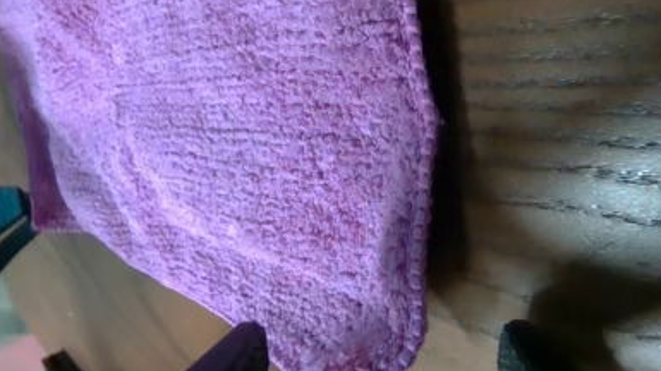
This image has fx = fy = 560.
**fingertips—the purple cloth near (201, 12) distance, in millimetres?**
93mm.

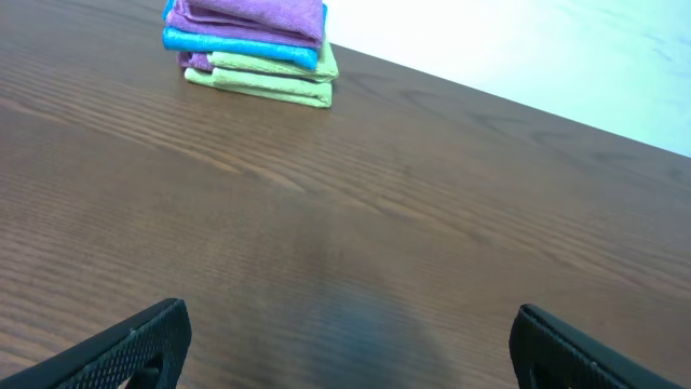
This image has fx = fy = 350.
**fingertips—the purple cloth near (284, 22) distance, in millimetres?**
338mm.

